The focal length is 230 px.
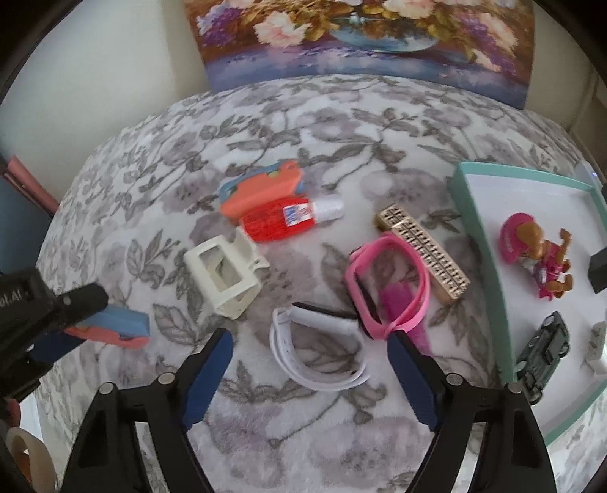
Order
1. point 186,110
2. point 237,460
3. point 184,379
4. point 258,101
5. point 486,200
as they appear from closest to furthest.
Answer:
point 184,379
point 237,460
point 486,200
point 258,101
point 186,110

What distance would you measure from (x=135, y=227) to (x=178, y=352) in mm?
161

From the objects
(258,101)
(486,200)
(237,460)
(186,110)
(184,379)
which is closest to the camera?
(184,379)

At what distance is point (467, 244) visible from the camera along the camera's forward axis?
0.492ft

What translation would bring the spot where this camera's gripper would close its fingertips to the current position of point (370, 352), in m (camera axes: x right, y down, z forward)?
(0.038, 0.017, 0.007)

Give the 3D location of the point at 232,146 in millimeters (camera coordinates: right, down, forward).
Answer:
(-86, -138, 232)

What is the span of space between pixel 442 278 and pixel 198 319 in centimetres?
17.5

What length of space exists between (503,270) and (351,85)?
11.89 inches

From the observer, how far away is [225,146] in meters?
0.235

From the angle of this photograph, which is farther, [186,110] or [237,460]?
[186,110]

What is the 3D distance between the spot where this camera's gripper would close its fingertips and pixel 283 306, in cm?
3.3

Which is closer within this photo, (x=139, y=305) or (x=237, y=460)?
(x=237, y=460)

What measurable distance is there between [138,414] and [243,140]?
26.9 cm

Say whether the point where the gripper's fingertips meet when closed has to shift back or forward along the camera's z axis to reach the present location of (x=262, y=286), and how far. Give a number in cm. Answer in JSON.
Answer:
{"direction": "forward", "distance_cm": 3.4}

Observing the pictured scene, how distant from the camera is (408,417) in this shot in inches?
4.53

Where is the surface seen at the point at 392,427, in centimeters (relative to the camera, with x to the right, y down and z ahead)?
(5.3, 10.1, 11.4)

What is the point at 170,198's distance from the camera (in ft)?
0.714

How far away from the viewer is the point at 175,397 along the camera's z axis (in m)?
0.062

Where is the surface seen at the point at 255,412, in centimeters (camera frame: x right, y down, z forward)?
(-3.5, 9.6, 13.1)

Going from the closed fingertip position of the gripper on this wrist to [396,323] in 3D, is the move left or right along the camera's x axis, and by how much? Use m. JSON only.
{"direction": "right", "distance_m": 0.047}

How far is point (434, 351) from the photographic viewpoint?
0.128 m

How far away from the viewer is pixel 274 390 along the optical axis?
0.443ft

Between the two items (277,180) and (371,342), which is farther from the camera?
(277,180)

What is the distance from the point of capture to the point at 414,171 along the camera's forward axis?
181mm

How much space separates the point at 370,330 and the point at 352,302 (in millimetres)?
27

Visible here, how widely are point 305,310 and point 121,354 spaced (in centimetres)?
18.9

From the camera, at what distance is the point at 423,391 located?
6.6 centimetres
